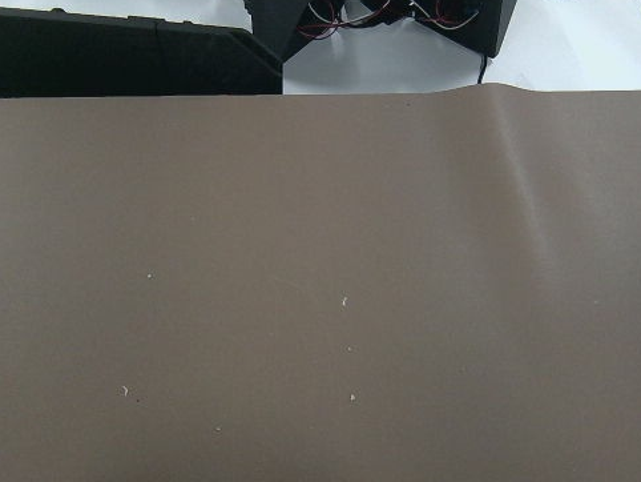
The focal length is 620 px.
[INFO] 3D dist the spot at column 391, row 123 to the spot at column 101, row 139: 10 in
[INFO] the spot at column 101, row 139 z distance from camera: 20 in
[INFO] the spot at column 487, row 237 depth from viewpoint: 19 in
